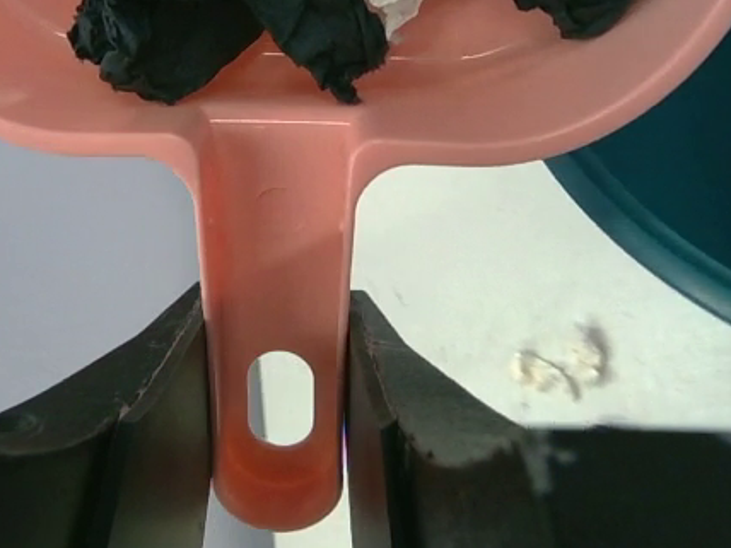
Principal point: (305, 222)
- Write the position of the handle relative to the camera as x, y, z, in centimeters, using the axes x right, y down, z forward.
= [-0.5, -0.6, 11.0]
